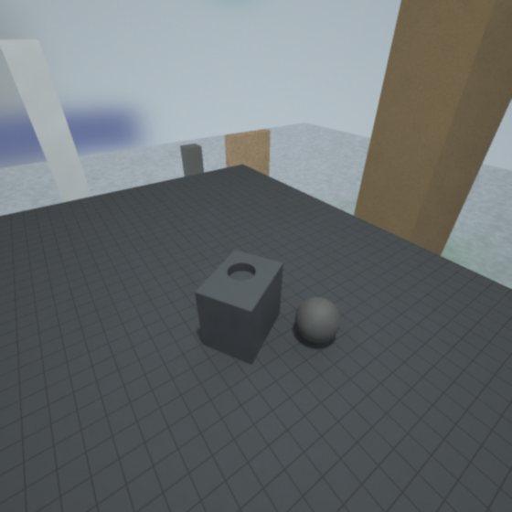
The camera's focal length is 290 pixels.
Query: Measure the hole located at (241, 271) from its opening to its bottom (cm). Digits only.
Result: 0.9
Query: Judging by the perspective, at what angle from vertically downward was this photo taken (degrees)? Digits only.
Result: 55
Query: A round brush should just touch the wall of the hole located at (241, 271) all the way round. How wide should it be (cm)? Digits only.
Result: 2.4
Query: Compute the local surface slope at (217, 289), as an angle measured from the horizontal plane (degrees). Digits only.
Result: 0
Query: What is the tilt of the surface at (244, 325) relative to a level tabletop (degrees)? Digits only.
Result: 90
